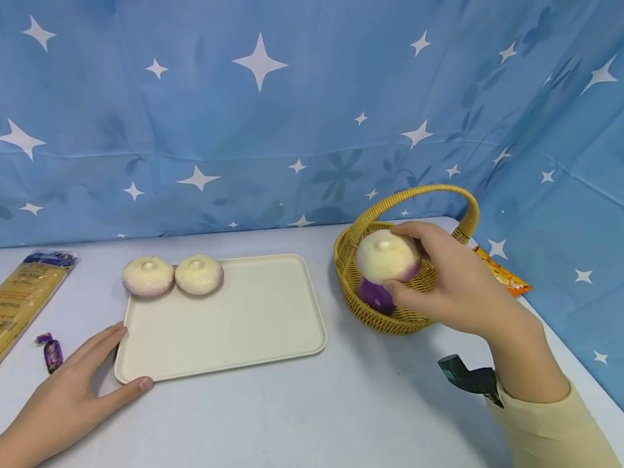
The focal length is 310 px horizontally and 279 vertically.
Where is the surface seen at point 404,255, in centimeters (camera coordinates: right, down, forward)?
(10.5, 2.7, 34.7)

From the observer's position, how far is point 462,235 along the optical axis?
49.7 cm

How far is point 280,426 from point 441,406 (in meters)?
0.225

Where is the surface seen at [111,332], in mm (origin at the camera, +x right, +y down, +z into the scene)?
(-285, 156, 433)

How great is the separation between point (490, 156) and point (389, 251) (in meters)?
0.419

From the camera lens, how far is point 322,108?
427mm

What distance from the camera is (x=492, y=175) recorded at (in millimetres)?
689

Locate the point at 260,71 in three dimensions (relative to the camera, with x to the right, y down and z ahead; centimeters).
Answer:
(-6.3, -22.0, 37.1)

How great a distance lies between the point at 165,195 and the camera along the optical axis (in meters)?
0.496

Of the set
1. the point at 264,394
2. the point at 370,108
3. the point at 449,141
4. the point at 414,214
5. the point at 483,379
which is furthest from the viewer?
the point at 414,214

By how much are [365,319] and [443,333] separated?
0.480 ft

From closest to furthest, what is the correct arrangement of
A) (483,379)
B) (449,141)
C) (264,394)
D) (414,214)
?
(483,379), (264,394), (449,141), (414,214)

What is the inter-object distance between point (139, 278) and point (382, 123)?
0.471 meters

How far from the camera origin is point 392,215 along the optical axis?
2.413ft

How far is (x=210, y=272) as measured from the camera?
50.8 centimetres

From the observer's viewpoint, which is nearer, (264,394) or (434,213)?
(264,394)

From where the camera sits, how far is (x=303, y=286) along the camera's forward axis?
551 mm

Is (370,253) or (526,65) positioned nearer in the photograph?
(370,253)

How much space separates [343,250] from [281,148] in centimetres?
19.9

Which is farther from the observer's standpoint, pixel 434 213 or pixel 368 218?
pixel 434 213

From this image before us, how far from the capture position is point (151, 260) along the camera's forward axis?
0.495 meters

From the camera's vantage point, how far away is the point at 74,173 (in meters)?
0.482

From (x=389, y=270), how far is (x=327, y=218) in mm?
325
